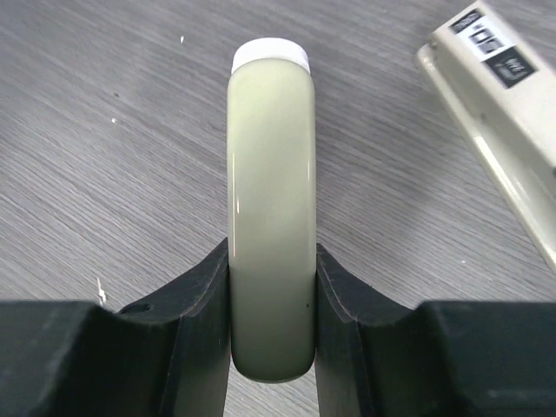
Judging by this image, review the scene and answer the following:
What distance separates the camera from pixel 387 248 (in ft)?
0.645

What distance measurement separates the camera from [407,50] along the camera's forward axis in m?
0.187

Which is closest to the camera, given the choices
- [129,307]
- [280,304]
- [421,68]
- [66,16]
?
[129,307]

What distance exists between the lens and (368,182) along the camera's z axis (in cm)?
19.7

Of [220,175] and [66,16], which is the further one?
[66,16]

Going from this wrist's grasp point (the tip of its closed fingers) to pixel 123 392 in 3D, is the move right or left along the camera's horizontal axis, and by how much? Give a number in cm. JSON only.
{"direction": "left", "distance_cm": 1.9}

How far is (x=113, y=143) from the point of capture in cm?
23.6

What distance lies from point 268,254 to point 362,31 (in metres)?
0.154

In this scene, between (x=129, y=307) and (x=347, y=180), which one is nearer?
(x=129, y=307)

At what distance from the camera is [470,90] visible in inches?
6.28

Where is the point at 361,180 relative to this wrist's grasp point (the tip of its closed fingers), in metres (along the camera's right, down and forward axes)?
(0.051, -0.034, 0.048)

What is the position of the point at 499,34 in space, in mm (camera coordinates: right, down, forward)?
(94, -74, 144)

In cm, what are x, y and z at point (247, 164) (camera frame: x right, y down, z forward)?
(-1.0, -1.3, 10.1)

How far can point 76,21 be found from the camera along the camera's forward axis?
23.7 cm

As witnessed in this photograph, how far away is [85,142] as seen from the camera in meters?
0.242

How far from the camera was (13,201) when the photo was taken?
26.1cm

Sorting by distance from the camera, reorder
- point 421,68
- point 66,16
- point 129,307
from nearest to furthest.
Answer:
point 129,307, point 421,68, point 66,16

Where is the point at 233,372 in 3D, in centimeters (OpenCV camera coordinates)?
(-3.1, 10.9, 22.6)

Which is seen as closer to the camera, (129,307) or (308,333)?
(129,307)

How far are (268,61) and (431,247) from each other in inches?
5.61

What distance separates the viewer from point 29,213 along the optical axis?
10.16 inches

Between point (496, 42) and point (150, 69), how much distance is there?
198mm

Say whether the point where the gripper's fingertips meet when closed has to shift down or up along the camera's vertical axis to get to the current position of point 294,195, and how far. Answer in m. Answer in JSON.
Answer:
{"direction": "up", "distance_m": 0.022}

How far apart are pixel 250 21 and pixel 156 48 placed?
0.217ft

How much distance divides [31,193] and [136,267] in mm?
105

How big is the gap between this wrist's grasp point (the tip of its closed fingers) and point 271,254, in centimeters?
4.7

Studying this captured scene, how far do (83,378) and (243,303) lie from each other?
2.65 inches
